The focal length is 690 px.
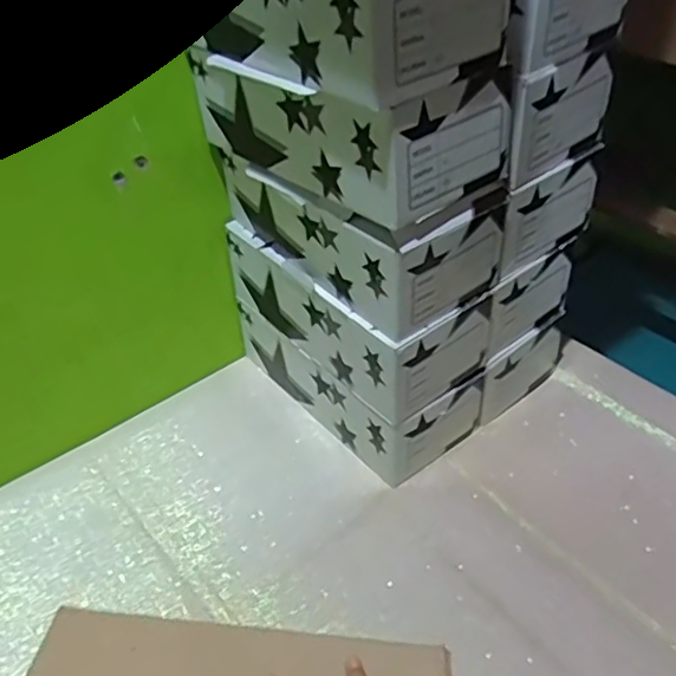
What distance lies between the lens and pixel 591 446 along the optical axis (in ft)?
2.344

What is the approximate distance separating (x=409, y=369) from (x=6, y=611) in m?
0.406

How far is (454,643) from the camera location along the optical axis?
1.841 feet

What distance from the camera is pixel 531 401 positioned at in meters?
0.756

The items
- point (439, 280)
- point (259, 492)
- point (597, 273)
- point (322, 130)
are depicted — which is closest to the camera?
point (322, 130)

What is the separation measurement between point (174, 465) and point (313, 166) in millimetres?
361

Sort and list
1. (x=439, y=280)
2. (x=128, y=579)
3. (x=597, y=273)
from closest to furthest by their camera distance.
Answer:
(x=439, y=280)
(x=128, y=579)
(x=597, y=273)

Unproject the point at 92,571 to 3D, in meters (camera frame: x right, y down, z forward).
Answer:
(-0.221, 0.210, 0.624)

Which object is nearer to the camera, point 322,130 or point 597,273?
point 322,130

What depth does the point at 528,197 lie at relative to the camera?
1.918ft

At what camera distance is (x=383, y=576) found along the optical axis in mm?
616

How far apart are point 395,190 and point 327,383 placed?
0.264 meters

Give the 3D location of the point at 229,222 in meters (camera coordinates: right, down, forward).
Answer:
(-0.113, -0.120, 0.722)

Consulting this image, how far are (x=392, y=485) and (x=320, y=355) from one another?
146 mm

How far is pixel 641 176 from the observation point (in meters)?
1.105

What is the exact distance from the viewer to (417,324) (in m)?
0.570

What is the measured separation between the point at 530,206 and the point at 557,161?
0.044 m

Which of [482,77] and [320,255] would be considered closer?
[482,77]

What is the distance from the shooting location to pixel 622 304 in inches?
46.81

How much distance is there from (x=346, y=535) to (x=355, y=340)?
7.40 inches

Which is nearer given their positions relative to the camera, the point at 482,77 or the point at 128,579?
the point at 482,77

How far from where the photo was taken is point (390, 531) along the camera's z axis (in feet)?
2.125

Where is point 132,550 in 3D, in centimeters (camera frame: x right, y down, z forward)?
(-19.0, 19.7, 64.3)
